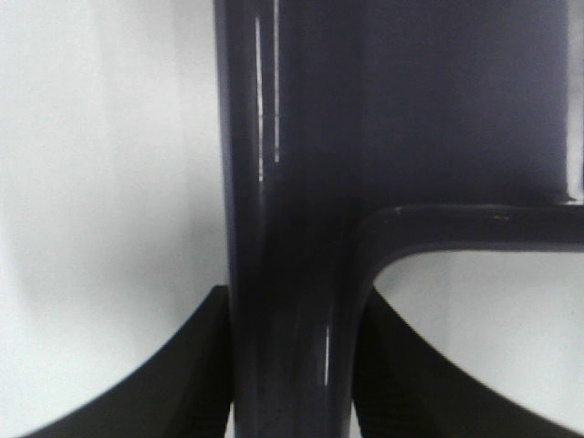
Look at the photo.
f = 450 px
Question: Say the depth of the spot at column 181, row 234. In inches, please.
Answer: approximately 5.3 inches

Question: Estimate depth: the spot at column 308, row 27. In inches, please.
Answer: approximately 4.4 inches

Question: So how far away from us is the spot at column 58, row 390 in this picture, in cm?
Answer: approximately 15.3 centimeters

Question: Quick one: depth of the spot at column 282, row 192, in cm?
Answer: approximately 12.6 centimeters

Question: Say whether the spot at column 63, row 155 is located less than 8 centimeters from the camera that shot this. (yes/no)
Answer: no

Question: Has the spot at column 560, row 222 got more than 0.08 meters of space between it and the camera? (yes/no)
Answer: yes

